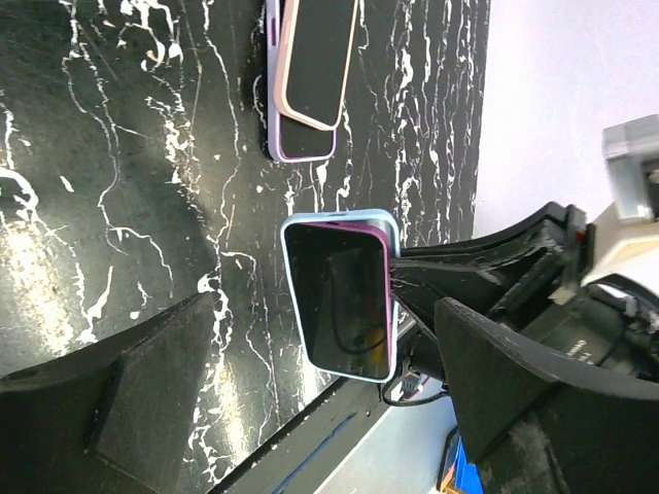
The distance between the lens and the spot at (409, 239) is fifty-seven centimetres.
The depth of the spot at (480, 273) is twenty-two centimetres.
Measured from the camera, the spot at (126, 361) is nine centimetres away.
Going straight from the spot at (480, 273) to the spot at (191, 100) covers twenty-two centimetres.
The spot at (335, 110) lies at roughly thirty-five centimetres from the camera.
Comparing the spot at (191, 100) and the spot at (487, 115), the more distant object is the spot at (487, 115).
